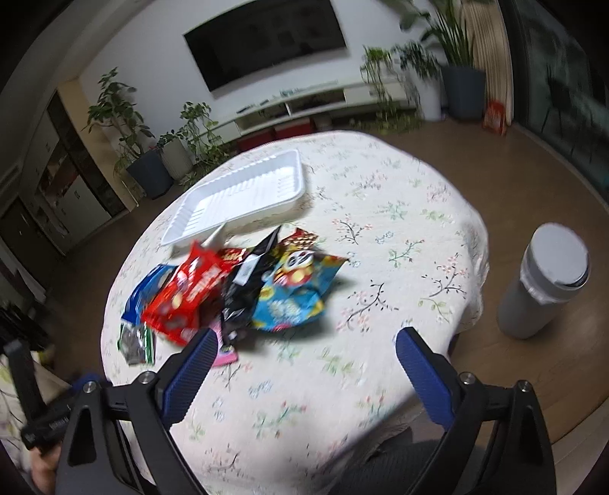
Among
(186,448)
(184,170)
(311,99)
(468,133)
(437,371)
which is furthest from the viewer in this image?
(184,170)

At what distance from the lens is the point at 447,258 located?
0.657 feet

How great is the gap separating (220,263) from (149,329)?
0.147m

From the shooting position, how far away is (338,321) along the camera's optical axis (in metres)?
0.196

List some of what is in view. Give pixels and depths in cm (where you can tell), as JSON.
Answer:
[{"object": "dark screen", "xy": [267, 38]}, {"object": "low white shelf", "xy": [304, 103], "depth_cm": 167.1}, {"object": "grey cylindrical bin", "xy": [545, 281]}, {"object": "black packet", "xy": [244, 289], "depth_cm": 19.6}, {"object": "red packet", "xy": [190, 292], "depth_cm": 20.0}, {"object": "tray", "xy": [244, 194], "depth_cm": 40.0}]

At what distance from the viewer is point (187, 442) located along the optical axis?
0.148 metres

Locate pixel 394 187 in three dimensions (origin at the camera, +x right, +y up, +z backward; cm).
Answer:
(12.3, 10.6, -29.3)

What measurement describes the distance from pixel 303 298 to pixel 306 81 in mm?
2160

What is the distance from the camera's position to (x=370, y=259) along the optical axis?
23.0 centimetres

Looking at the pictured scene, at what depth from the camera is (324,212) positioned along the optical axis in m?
0.301

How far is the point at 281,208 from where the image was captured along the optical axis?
1.007 feet

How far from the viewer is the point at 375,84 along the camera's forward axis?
1354 millimetres

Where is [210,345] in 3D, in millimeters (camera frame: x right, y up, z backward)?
(-44, -37, -97)

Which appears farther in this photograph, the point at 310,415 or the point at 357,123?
the point at 357,123

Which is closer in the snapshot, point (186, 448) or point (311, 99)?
point (186, 448)

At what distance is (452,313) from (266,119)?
215.6 cm

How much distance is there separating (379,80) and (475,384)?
201.2cm

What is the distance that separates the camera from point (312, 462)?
0.125 m
